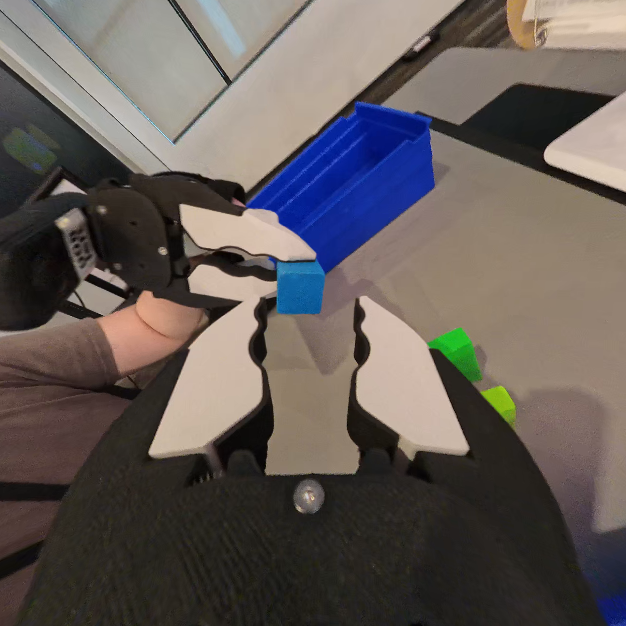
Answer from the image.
I want to know how far the surface at (291, 22) is from the camera.

204.4 centimeters

Could you estimate how far the surface at (498, 19) is from the camera?

187.5 centimeters

What depth would a depth sensor at the camera report for the surface at (566, 422)?

21.0 centimeters

Which of these is closer to the viewer: the surface at (488, 102) or the surface at (326, 356)?

the surface at (326, 356)

Please estimate how far the surface at (608, 20) lies from the surface at (326, 356).

38.5 centimeters

depth from camera for the surface at (238, 118)

231.9 centimeters

At what distance from the camera does the surface at (608, 20) appear?

19.6 centimeters

